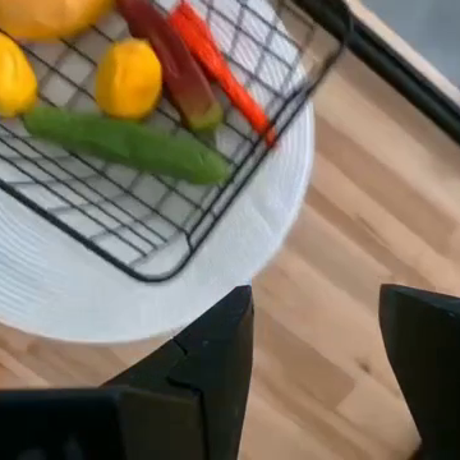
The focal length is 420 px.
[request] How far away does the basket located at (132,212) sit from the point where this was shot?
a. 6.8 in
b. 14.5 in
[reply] b
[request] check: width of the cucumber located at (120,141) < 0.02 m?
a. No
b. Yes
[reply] a
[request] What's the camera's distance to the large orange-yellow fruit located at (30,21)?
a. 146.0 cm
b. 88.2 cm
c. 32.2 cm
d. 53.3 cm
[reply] c
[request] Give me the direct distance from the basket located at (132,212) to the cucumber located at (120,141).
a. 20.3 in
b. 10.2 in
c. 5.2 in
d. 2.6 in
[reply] d
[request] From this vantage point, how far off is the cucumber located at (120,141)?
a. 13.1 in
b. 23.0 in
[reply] a
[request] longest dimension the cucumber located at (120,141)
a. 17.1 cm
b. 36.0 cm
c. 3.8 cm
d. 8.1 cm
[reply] a
